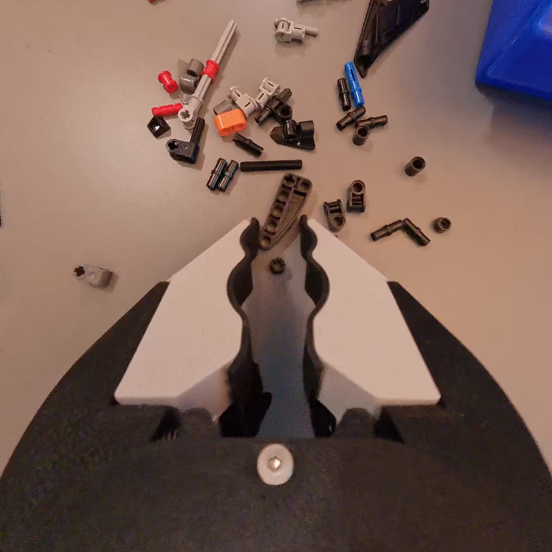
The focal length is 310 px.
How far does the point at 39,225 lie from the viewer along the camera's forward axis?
155mm

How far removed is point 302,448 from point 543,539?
0.036 m

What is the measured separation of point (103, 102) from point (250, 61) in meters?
0.081

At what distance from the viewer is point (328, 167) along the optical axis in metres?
0.156

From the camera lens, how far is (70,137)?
0.157m

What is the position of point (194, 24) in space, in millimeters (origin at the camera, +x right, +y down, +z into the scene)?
(-44, -139, 159)

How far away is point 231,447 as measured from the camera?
5.4 cm

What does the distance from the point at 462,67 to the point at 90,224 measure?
0.214m

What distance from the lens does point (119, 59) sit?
15.9 cm

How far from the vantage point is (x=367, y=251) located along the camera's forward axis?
0.507 feet

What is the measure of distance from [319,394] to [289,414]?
82 mm

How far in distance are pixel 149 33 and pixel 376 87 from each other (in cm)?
12.7

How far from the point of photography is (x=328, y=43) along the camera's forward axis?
0.159 metres

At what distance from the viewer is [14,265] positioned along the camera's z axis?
154 millimetres

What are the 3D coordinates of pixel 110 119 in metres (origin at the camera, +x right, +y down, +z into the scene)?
(-0.087, -0.083, 0.157)

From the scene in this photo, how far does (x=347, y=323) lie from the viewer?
0.266ft

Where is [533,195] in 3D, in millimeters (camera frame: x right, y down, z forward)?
(134, -42, 155)
